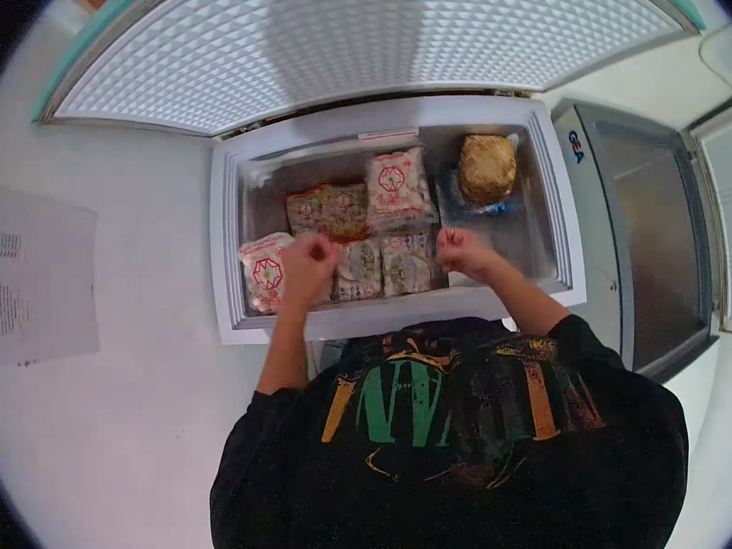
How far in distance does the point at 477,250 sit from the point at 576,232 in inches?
13.52

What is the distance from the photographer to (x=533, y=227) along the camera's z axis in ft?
2.107

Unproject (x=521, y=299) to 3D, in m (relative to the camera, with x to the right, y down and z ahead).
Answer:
(0.213, 0.034, 0.343)

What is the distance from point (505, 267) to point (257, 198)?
3.145ft

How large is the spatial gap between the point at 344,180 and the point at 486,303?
2.068ft

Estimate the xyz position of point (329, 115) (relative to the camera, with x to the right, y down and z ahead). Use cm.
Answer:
(-9.6, -39.2, 61.5)

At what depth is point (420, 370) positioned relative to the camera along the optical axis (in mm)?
231

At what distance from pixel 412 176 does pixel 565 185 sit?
0.396m

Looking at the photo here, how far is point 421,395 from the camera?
210 mm

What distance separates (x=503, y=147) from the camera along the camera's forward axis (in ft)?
1.983

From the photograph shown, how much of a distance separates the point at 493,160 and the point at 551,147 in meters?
0.157

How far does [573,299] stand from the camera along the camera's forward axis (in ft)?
1.701

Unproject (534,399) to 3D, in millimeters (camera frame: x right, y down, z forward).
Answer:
(130, 97, 174)

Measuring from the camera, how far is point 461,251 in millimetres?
395

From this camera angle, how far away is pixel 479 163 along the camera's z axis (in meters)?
0.626

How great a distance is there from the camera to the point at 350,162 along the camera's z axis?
2.951 ft

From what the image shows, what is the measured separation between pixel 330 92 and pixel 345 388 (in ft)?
1.835

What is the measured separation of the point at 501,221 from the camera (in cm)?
93.8
